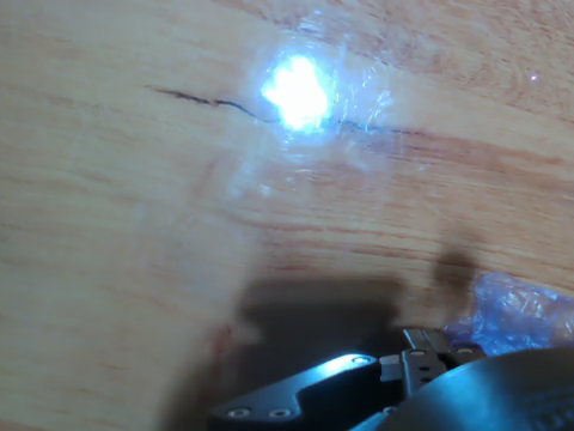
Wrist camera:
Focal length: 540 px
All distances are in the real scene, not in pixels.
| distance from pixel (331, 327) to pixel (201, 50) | 18cm |
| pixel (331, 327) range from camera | 33cm |
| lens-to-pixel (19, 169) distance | 33cm |
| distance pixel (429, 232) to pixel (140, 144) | 18cm |
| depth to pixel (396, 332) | 33cm |
